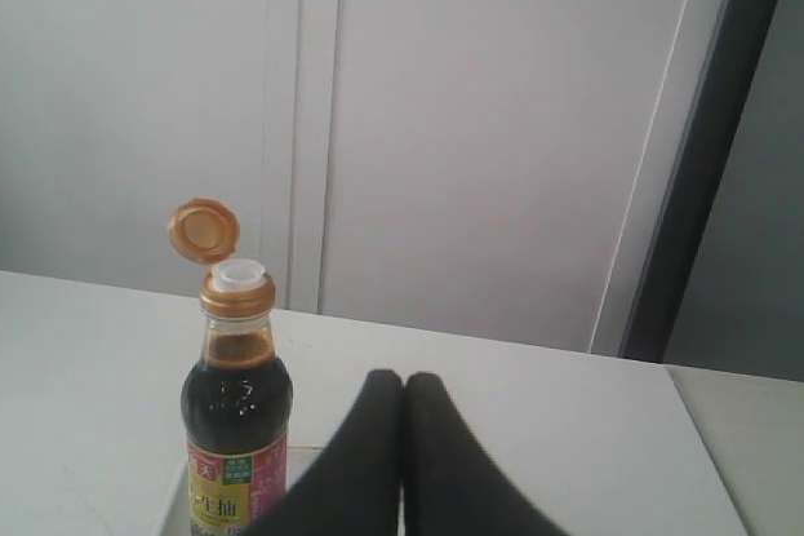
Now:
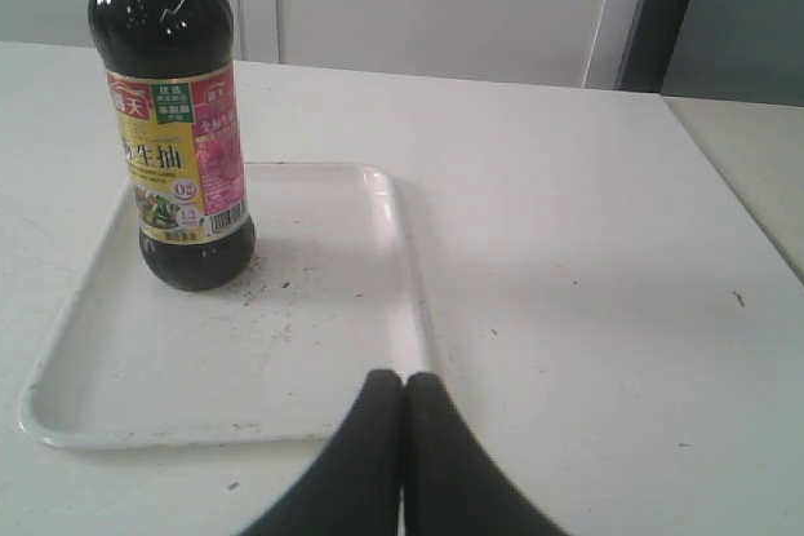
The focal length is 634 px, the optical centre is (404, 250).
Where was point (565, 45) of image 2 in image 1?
[579, 273]
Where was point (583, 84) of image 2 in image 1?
[597, 306]
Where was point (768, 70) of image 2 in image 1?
[771, 310]
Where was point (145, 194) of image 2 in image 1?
[201, 531]
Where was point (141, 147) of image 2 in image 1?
[205, 499]
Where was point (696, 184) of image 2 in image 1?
[694, 480]
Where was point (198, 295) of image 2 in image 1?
out of view
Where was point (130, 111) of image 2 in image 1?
[202, 473]
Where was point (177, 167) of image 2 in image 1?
[232, 515]
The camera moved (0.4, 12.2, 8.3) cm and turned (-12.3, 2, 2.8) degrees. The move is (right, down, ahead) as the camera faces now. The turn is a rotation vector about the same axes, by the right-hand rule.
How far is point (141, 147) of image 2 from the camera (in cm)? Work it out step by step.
Same point in image 1: (205, 499)
Lens distortion: small
Without the rotation = (205, 499) rotated by (12.3, -2, -2.8) degrees = (202, 363)
Shift in y = 363 - 147 = 216 px
Pixels from centre = 363 - 250 = 113 px
Depth = (focal length * move down - pixels from centre * move ahead) / shift = (634 * 12.2 - 113 * 8.3) / 216 = (7734.8 - 937.9) / 216 = 6796.9 / 216 = 31.5 cm
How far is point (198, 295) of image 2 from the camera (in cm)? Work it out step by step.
Same point in image 1: out of view, so can't triangulate
Depth by eye ≈ 38.1 cm
